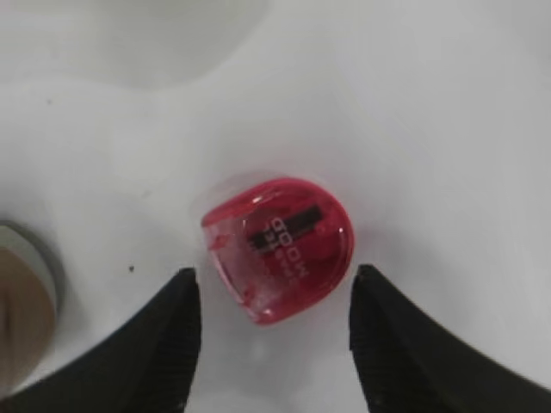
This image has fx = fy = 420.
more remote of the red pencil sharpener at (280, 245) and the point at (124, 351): the red pencil sharpener at (280, 245)
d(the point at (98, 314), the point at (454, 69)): 14 cm
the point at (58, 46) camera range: 13 cm
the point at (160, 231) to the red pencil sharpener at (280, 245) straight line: 4 cm
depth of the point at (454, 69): 13 cm
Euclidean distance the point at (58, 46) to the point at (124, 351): 10 cm
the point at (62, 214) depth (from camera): 13 cm
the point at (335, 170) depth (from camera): 13 cm
